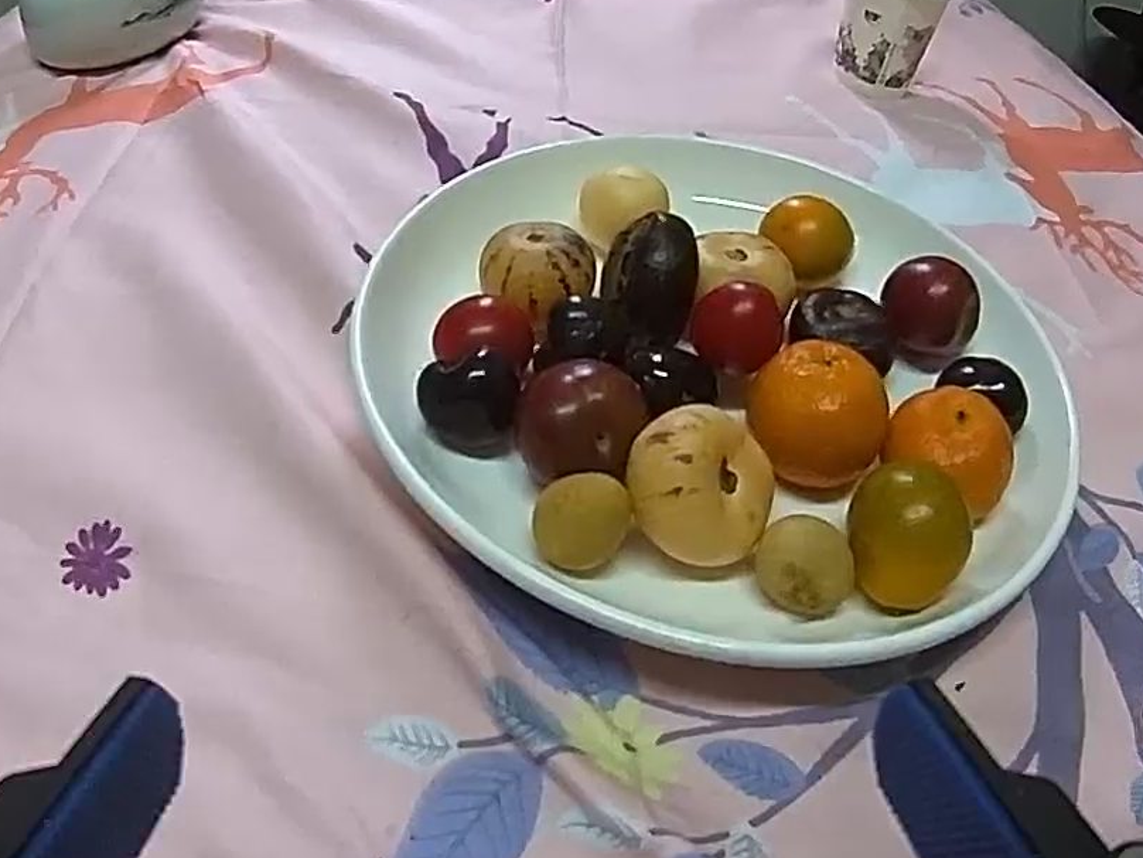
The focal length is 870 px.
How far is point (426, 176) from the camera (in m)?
0.404
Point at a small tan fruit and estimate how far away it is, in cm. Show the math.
Position in the image: (702, 486)
Opposite edges: (654, 420), (747, 554)
Size in the image = √((747 - 654)² + (554 - 420)²) = 163 px
Actual size ≈ 4.6 cm
Depth = focal length · actual size / size in the image = 870 · 4.6 / 163 = 24.6 cm
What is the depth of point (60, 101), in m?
0.472
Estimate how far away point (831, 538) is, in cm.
22.7
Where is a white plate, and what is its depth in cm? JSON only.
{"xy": [724, 186], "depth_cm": 36.9}
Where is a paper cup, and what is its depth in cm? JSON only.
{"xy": [890, 19], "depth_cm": 45.9}
